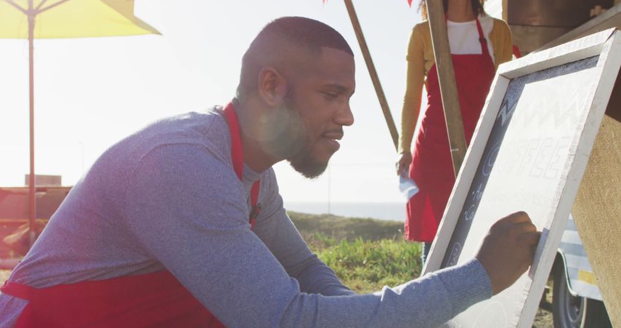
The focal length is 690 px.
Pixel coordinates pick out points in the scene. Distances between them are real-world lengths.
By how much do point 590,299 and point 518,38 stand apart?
70.2 inches

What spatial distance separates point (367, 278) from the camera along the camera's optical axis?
23.5 feet

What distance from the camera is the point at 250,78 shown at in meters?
1.78

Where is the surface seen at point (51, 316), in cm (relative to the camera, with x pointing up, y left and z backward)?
(-36, 61, -164)

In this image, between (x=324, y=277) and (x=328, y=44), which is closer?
(x=328, y=44)

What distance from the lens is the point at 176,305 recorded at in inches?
68.2

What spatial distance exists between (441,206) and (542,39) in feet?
6.60

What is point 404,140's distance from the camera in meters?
3.35

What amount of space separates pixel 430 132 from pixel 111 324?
6.51 feet

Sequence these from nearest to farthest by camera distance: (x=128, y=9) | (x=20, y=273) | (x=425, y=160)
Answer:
1. (x=20, y=273)
2. (x=425, y=160)
3. (x=128, y=9)

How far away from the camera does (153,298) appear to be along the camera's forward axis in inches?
66.8

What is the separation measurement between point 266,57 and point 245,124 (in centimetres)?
18

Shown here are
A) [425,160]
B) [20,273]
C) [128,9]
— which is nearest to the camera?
[20,273]

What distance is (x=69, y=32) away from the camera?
8010 millimetres

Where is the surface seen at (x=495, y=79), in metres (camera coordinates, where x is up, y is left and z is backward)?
(0.25, -0.54, -2.03)

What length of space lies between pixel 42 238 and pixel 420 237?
1.89 meters

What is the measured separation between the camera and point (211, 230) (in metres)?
1.45

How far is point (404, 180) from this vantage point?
3.30 m

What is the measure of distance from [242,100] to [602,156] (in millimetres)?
920

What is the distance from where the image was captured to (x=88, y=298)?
165 centimetres

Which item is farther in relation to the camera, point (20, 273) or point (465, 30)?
point (465, 30)

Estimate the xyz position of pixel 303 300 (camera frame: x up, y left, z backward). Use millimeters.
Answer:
(-283, 14, -1446)

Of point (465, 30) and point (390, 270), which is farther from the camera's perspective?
point (390, 270)
